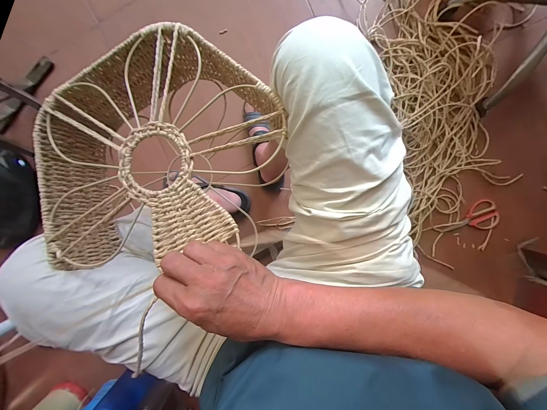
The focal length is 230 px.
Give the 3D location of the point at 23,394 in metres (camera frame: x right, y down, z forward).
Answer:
(-0.984, 0.745, 0.919)

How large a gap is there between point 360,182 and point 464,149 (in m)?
0.649

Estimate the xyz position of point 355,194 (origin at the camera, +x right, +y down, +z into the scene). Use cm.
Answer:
(9.2, -1.2, 26.4)

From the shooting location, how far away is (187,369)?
1.159ft

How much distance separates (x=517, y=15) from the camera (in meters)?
0.630

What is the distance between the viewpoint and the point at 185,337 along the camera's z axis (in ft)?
1.160

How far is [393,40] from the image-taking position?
66.2cm

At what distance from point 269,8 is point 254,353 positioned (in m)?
0.859

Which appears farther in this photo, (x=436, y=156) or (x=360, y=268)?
(x=436, y=156)

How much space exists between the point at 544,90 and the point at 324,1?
2.138ft

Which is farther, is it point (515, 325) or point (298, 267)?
point (298, 267)

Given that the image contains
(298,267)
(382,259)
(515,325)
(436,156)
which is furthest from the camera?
(436,156)

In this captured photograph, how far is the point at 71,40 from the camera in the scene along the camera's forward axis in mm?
726

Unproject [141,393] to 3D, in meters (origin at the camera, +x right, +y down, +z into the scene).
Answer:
(-0.423, 0.603, 0.745)

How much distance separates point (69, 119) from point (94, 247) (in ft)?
0.630

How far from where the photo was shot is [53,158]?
0.351 metres

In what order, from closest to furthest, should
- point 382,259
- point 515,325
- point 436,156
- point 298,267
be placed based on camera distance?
point 515,325 < point 382,259 < point 298,267 < point 436,156

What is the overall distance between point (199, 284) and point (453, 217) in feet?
2.607

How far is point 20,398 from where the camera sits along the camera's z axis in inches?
36.42

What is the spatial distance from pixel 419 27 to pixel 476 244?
65.4 centimetres

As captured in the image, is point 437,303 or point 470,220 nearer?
point 437,303

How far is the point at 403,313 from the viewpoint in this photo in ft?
0.734

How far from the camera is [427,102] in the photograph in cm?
64.5
